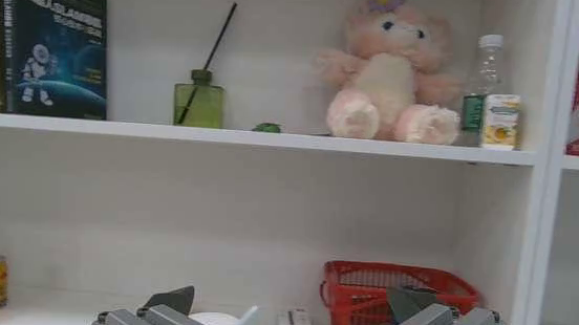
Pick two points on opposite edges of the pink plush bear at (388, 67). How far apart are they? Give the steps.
Real span ~ 21.0 cm
Edges: (318, 62), (438, 71)
Span in the image = sqrt((438 - 318)**2 + (71 - 62)**2) = 120 px
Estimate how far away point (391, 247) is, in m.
0.81
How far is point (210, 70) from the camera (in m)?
0.80
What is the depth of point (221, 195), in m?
0.82
